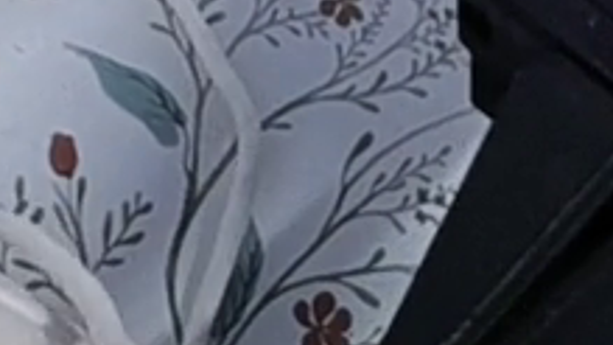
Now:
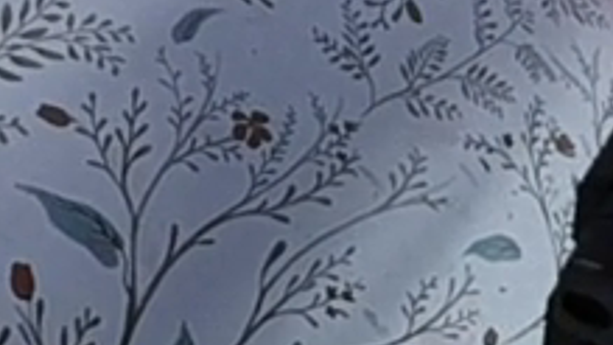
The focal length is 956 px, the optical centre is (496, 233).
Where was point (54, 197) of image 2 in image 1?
[108, 62]
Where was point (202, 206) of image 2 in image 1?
[280, 85]
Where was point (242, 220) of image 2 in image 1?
[324, 105]
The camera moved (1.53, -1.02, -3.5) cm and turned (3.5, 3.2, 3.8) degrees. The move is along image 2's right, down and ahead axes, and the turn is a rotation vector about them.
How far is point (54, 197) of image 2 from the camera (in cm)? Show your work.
In image 1: (108, 62)
Lens distortion: too large to triangulate
Depth by eye: about 22.4 cm
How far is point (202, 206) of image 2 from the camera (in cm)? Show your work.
In image 1: (280, 85)
Lens distortion: too large to triangulate
Depth by eye: about 25.5 cm
